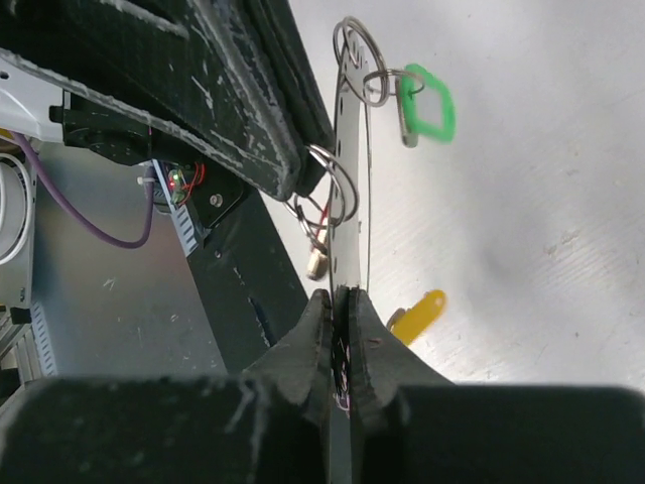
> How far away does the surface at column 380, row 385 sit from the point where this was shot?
That's 7.0 cm.
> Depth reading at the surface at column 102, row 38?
The surface at column 102, row 38 sits about 9.7 cm away.
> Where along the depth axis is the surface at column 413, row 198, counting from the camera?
33.4 cm from the camera.
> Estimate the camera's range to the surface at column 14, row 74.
Depth: 35.8 cm.
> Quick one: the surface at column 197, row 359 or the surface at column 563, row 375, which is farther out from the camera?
The surface at column 197, row 359 is the more distant one.
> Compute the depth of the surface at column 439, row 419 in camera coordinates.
It's about 3.0 cm away.
